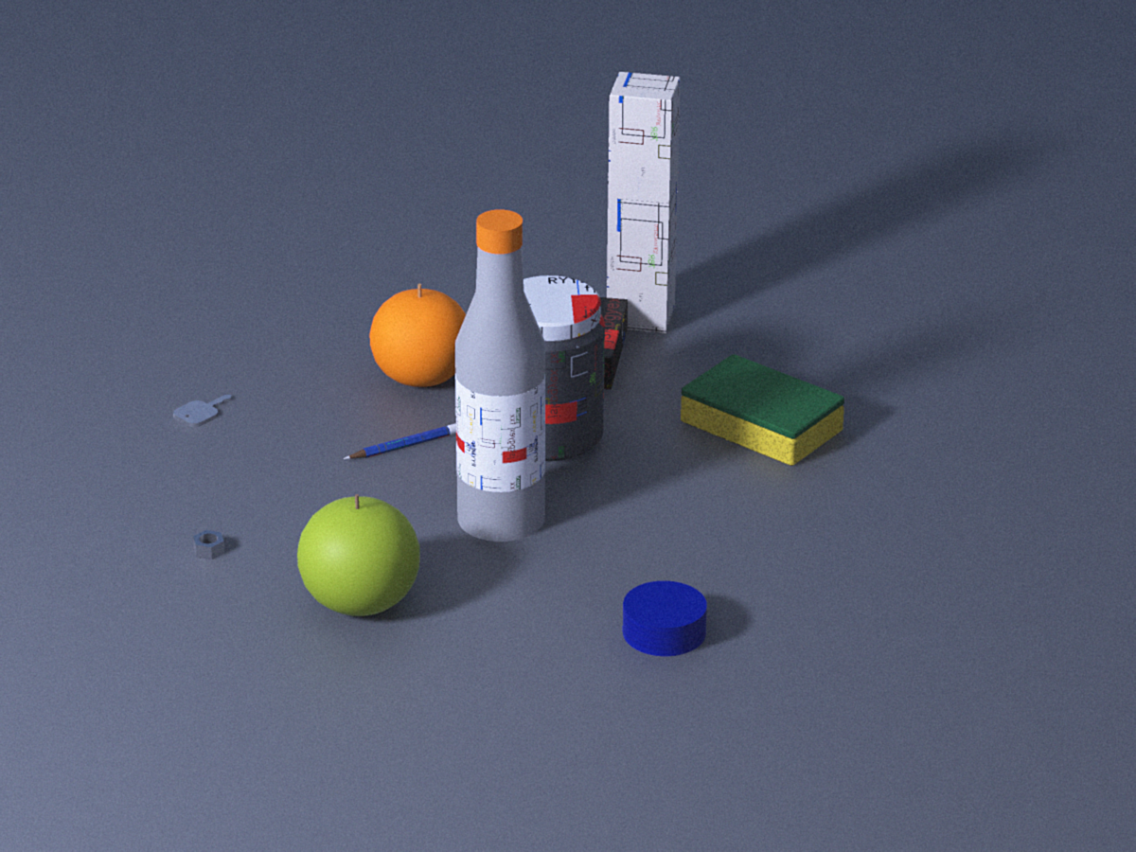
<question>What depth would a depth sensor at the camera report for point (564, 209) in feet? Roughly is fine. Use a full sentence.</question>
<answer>From the viewpoint of this photo, point (564, 209) is 9 feet away.</answer>
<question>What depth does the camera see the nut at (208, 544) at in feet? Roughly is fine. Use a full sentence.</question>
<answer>The range from the camera to the nut at (208, 544) is 8 feet.</answer>
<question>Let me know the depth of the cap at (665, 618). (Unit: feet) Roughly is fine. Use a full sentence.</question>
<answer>From the look of it, the cap at (665, 618) is 7 feet from the camera.</answer>
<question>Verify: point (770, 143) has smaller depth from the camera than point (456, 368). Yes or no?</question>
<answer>no</answer>
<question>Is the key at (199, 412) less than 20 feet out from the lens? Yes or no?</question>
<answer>yes</answer>
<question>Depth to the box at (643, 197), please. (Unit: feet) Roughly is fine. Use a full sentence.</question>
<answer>From the viewpoint of this photo, the box at (643, 197) is 8 feet away.</answer>
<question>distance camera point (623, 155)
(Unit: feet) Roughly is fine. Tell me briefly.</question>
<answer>The depth at point (623, 155) is 8 feet.</answer>
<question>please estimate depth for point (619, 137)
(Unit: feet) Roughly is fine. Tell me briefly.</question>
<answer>Looking through the camera, point (619, 137) is about 8 feet away.</answer>
